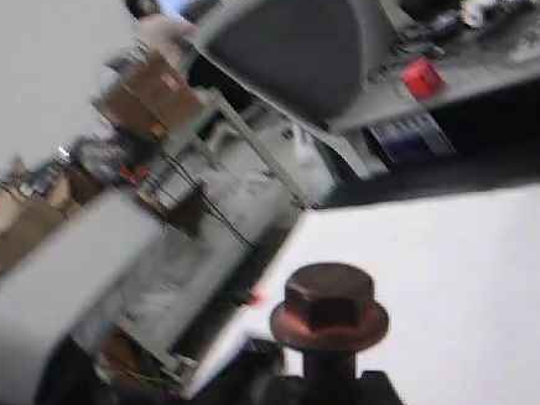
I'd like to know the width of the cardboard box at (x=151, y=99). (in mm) 265 mm.
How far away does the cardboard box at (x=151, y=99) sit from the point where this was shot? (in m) 1.952 m.
